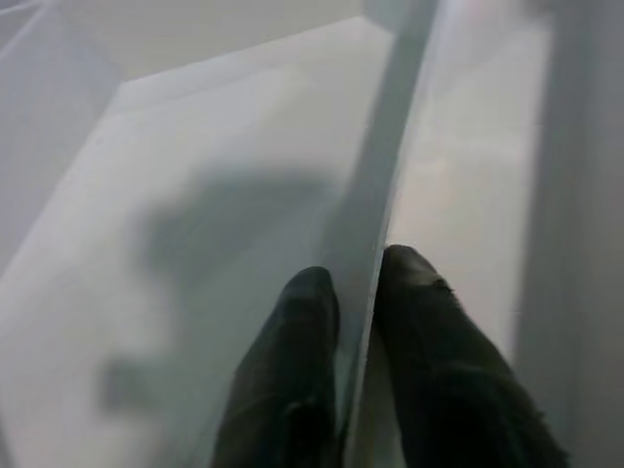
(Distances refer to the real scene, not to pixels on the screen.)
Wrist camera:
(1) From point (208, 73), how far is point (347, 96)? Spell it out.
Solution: Three inches.
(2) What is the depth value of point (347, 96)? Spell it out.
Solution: Six inches.
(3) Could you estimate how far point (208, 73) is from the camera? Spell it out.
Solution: Eight inches.
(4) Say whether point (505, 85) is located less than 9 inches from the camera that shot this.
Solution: Yes.
